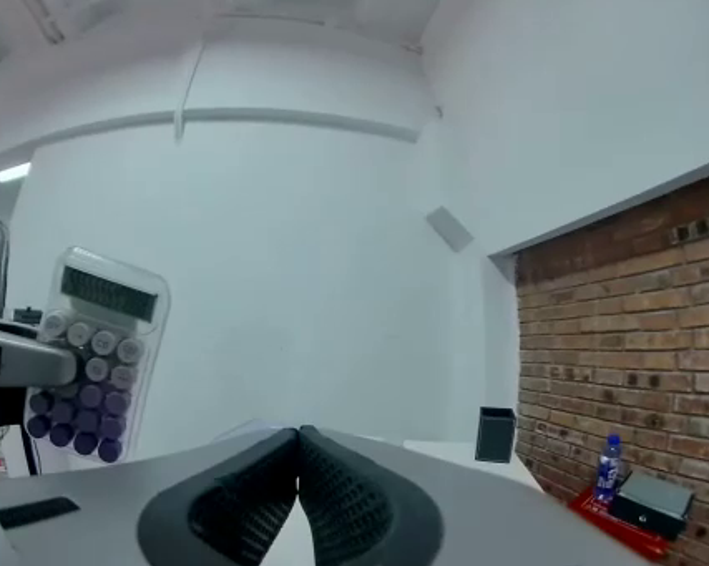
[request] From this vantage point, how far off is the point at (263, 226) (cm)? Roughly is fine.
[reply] It's about 107 cm away.
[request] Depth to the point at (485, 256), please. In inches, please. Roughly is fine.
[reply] 48 in.
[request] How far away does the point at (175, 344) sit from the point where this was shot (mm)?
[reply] Close to 846 mm.
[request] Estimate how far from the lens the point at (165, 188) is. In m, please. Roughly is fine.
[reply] About 0.96 m from the camera.
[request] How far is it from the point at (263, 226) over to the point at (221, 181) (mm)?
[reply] About 322 mm, straight-line.
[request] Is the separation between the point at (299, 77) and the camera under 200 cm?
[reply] yes
